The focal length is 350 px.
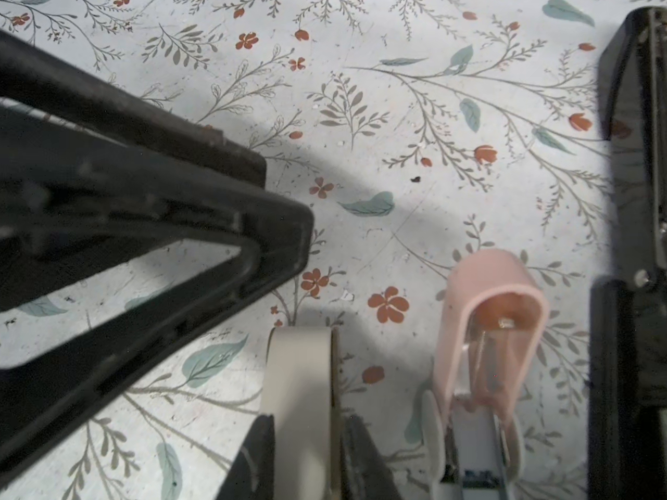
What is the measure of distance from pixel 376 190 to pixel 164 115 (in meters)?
0.125

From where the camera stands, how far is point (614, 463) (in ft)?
0.434

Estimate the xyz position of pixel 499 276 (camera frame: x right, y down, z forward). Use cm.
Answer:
(4.2, 0.6, 9.4)

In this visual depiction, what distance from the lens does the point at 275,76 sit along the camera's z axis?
8.81 inches

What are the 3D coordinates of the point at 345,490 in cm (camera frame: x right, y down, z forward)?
(0.2, 5.3, 8.6)

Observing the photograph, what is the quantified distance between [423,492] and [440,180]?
13.0cm

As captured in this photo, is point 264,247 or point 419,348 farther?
point 419,348

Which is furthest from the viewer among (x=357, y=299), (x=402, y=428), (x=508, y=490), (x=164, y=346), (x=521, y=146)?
(x=521, y=146)

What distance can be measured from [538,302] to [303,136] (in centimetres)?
15.1

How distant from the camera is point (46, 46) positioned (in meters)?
0.254

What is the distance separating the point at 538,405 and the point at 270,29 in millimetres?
257

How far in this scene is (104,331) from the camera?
0.063 metres

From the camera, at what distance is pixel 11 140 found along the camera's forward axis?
0.037m

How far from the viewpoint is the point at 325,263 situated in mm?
174

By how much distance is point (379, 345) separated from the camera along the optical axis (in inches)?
6.21

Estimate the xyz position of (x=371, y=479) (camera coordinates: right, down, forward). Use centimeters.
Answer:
(0.7, 4.2, 7.1)

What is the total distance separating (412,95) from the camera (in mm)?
210

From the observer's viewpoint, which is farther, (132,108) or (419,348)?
(419,348)

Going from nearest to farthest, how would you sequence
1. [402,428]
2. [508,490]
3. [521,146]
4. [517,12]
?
1. [508,490]
2. [402,428]
3. [521,146]
4. [517,12]

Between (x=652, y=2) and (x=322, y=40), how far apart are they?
0.669 ft

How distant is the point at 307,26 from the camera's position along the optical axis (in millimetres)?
240

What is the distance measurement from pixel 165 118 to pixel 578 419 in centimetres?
17.2

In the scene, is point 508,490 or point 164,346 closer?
point 164,346
